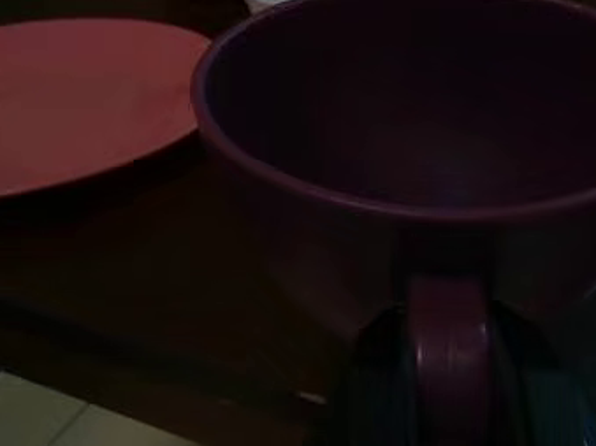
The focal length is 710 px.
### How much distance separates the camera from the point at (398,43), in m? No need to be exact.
Maybe 0.19m.

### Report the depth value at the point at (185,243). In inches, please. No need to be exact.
Estimated at 11in.

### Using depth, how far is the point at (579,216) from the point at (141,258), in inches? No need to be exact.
I'd say 8in.

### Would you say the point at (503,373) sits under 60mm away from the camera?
no

